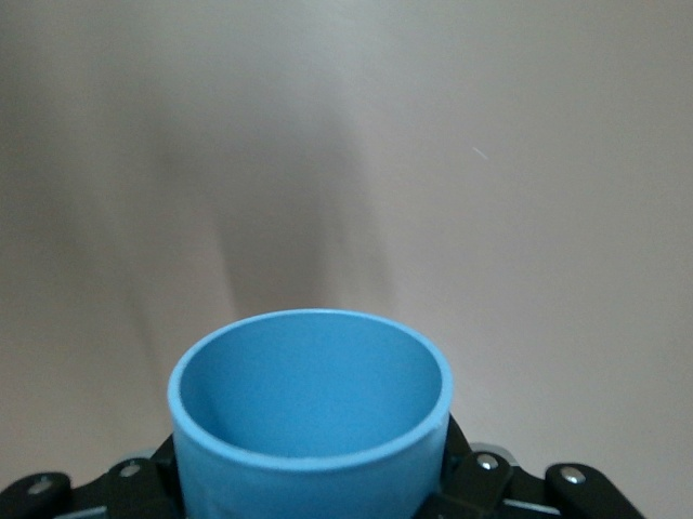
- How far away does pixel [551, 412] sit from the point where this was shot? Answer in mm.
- I'd say 291 mm.
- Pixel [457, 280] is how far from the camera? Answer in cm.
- Close to 29.3 cm.
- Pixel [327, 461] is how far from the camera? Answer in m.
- That's 0.086 m.
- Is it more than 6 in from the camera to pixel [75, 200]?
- Yep.
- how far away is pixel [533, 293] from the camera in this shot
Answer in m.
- Roughly 0.292 m.
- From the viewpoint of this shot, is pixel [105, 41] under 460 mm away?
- Yep.
